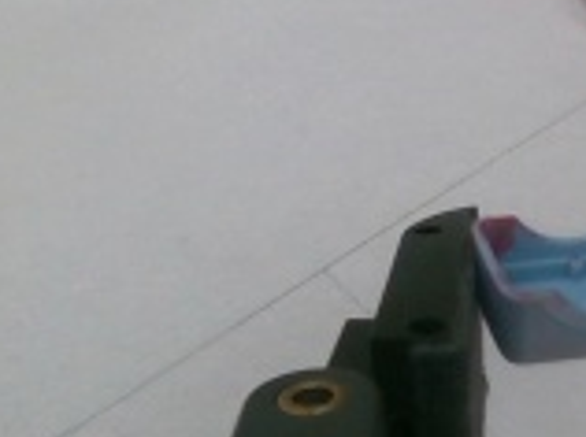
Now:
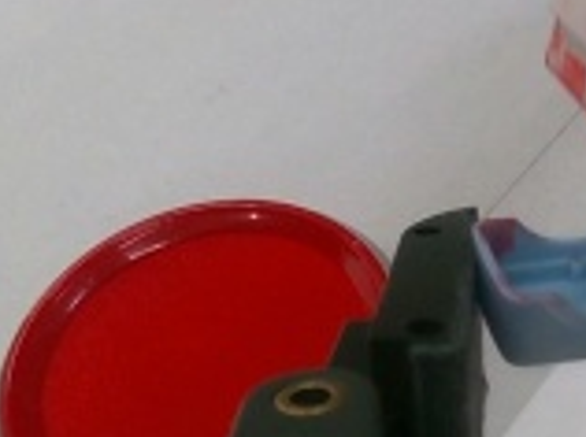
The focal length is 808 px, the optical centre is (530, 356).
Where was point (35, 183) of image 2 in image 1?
out of view
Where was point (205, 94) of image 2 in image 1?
out of view
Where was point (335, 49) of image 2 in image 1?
out of view
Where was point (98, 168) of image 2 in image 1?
out of view
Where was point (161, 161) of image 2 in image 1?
out of view
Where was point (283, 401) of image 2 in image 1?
on the gripper
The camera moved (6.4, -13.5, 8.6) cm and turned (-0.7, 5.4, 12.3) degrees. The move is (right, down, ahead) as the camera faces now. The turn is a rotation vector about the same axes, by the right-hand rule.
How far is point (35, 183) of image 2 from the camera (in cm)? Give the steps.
Match in image 1: out of view, so can't triangulate
Depth by eye ≈ 19.8 cm
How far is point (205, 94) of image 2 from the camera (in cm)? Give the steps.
Match in image 1: out of view, so can't triangulate
Depth by eye ≈ 21.5 cm
